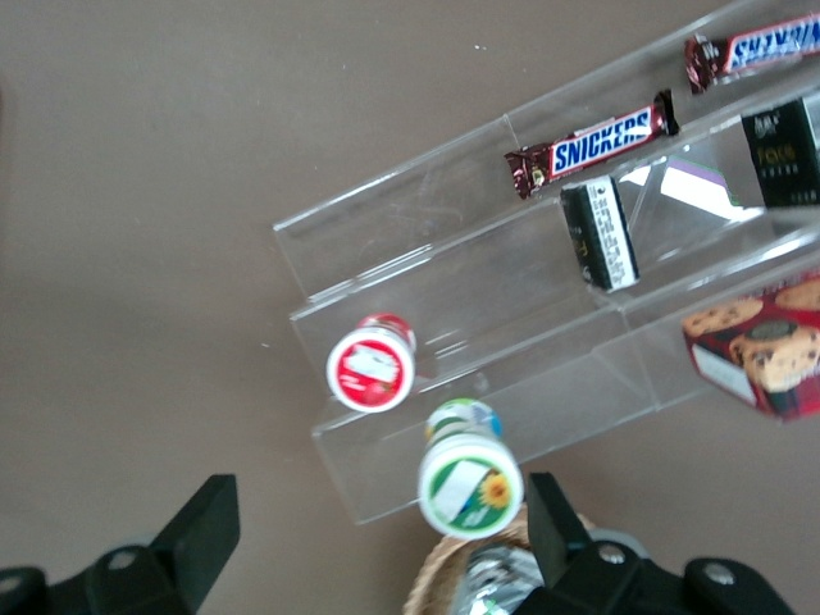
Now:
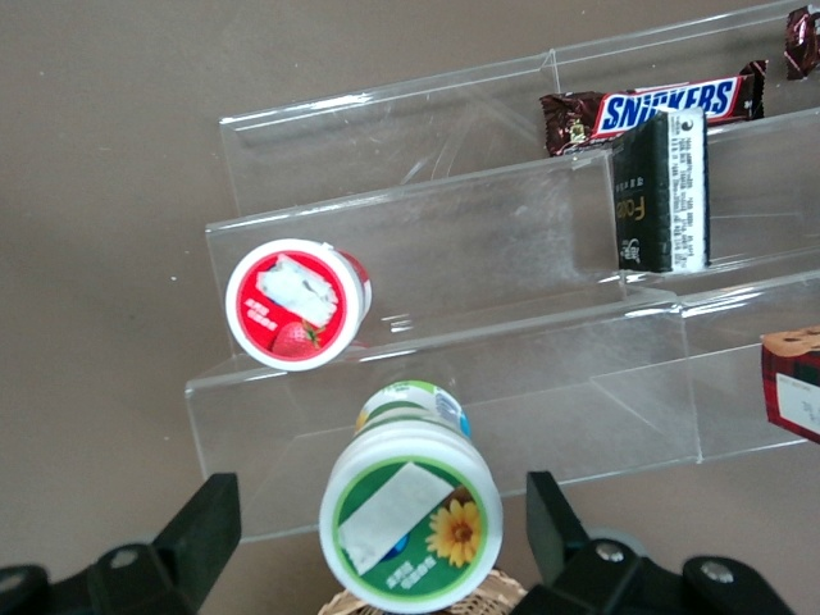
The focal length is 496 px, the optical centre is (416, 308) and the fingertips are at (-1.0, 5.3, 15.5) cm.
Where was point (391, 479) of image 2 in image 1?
[454, 470]
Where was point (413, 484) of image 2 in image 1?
[466, 471]
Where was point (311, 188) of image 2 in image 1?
[351, 262]
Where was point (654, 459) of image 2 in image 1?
[626, 414]
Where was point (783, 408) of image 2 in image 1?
[700, 366]
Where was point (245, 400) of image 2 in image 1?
[352, 430]
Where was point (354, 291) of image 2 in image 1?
[405, 354]
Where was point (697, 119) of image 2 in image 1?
[607, 184]
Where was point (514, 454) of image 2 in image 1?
[532, 431]
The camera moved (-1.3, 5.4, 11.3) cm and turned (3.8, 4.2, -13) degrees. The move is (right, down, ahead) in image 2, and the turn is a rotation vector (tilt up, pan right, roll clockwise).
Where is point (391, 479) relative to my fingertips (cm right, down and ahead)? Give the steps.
Same point in image 1: (454, 470)
Lens distortion: small, but the parallax is too slight for a reliable depth
Estimated depth: about 14.1 cm
Right of the camera = (x - centre x) * depth / focal length = (391 - 416) * 14.1 / 496 = -0.7 cm
Down from the camera = (y - centre y) * depth / focal length = (479 - 308) * 14.1 / 496 = 4.9 cm
From the fingertips = (right, down, depth) - fingertips = (-0.7, 4.9, 14.1) - (-1.0, 5.3, 15.5) = (0.3, -0.4, -1.4) cm
Between the fingers? yes
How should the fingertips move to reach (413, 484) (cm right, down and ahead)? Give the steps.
Same point in image 1: (466, 471)
Lens distortion: small, but the parallax is too slight for a reliable depth
Estimated depth: about 14.1 cm
Right of the camera = (x - centre x) * depth / focal length = (413 - 416) * 14.1 / 496 = -0.1 cm
Down from the camera = (y - centre y) * depth / focal length = (484 - 308) * 14.1 / 496 = 5.0 cm
From the fingertips = (right, down, depth) - fingertips = (-0.1, 5.0, 14.1) - (-1.0, 5.3, 15.5) = (0.9, -0.3, -1.4) cm
Between the fingers? yes
